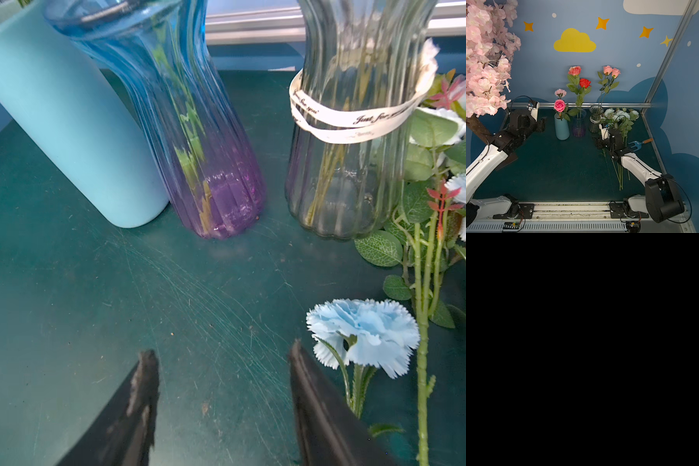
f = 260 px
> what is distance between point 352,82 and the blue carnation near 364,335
15.1 centimeters
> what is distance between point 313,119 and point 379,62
4.7 centimeters
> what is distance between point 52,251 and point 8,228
11.9 centimeters
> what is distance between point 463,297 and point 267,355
16.9 centimeters
